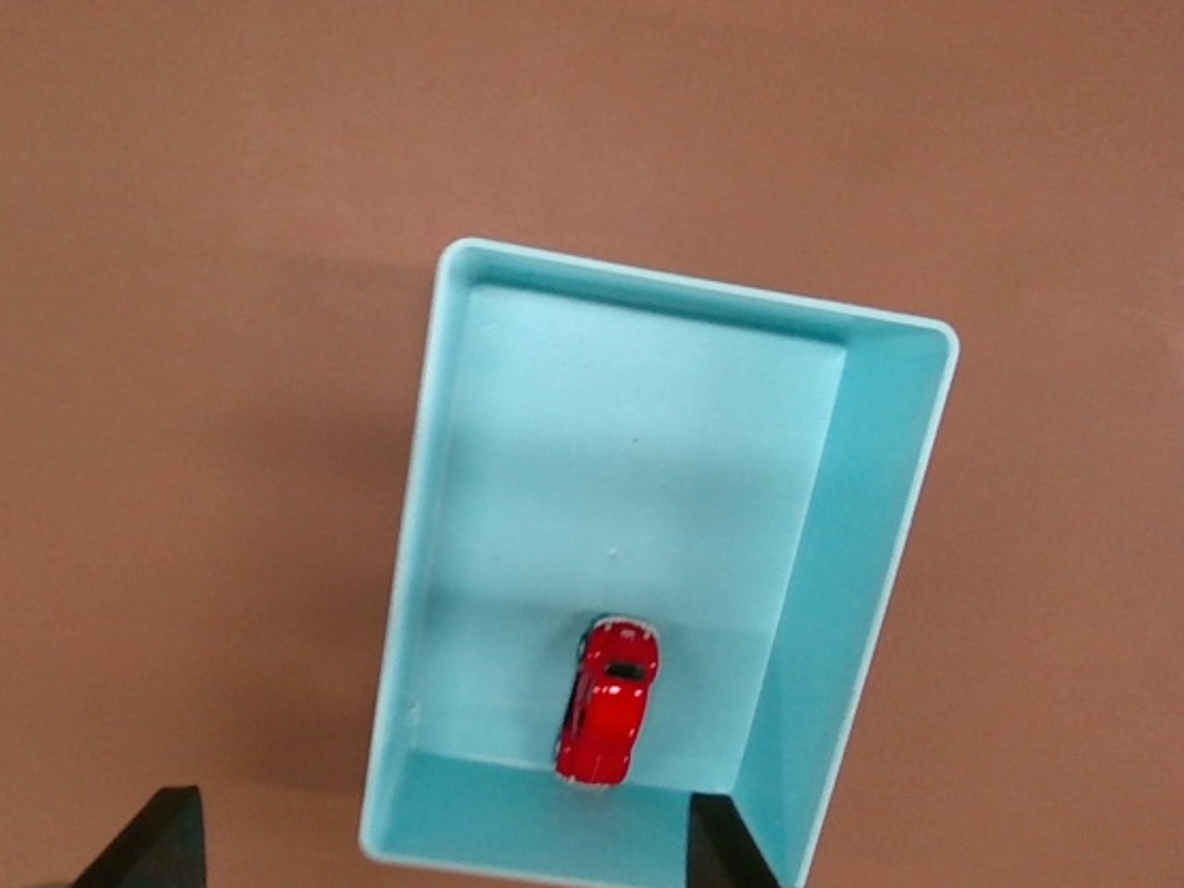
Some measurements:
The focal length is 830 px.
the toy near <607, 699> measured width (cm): 4.5
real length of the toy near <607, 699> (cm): 10.4
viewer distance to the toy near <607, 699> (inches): 18.8
